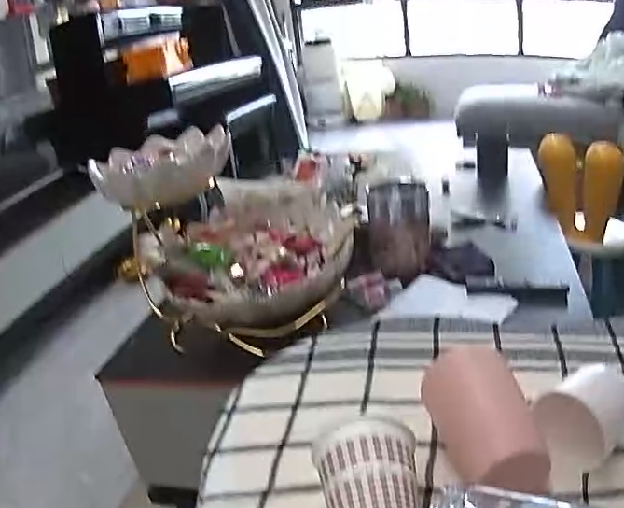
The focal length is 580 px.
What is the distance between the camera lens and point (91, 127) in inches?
95.16

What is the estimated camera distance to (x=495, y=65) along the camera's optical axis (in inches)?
176.79

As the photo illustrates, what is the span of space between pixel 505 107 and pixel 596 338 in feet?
7.157

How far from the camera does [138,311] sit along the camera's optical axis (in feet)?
6.349

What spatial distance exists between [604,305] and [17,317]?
68.30 inches

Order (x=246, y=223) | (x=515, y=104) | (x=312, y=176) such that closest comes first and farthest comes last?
(x=246, y=223) < (x=312, y=176) < (x=515, y=104)

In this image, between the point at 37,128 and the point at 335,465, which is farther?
the point at 37,128

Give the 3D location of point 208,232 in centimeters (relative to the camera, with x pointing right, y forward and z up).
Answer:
(-15.8, 87.7, 3.6)

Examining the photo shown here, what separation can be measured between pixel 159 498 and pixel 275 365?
454mm

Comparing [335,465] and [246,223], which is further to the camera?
[246,223]

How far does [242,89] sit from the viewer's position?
124.71 inches

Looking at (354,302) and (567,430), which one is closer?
(567,430)

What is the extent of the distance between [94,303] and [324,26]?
344.9 centimetres

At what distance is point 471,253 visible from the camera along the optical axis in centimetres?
92.6

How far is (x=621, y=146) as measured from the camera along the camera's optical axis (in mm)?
2189

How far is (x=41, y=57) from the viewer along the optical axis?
7.226ft

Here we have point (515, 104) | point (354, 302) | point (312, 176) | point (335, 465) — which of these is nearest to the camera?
point (335, 465)

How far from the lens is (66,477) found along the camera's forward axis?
117.0 centimetres

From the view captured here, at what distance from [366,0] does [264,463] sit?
14.560 feet

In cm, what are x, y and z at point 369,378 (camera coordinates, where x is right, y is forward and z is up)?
(5.3, 51.5, -11.4)

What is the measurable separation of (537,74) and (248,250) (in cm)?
437.0

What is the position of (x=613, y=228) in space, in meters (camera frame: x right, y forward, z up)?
(0.809, 1.419, 0.109)

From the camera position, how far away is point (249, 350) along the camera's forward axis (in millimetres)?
731
